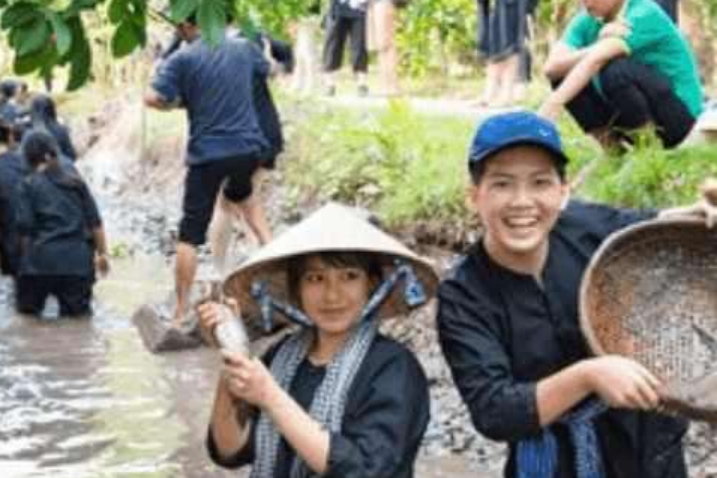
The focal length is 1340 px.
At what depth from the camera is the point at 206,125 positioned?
8567 millimetres

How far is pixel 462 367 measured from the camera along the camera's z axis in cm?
355

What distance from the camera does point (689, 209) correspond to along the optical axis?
3674 millimetres

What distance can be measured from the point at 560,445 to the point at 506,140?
880 millimetres

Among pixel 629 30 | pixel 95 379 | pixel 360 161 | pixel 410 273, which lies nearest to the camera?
pixel 410 273

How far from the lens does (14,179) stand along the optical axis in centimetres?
1166

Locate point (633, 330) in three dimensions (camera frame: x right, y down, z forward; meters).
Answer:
(0.75, 0.25, 3.74)

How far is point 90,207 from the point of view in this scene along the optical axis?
10.4 meters

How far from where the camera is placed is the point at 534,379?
3697mm

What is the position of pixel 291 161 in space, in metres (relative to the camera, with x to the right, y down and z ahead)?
(-0.62, -0.72, 12.48)

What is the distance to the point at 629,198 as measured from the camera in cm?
704

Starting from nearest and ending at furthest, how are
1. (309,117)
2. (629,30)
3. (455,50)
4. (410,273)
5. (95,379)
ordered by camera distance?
(410,273) < (629,30) < (95,379) < (309,117) < (455,50)

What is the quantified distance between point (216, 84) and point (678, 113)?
3.03 metres

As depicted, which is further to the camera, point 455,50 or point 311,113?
point 455,50

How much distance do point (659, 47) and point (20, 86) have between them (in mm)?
13444

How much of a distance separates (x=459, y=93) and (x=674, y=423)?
11806 mm

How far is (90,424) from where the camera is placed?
7.40m

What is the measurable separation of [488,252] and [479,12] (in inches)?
321

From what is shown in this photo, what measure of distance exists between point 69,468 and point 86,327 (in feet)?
12.3

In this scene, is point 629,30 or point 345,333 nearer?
point 345,333

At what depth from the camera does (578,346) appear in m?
3.71

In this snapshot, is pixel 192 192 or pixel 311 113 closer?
pixel 192 192

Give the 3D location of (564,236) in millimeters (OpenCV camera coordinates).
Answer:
(574, -7, 3800)
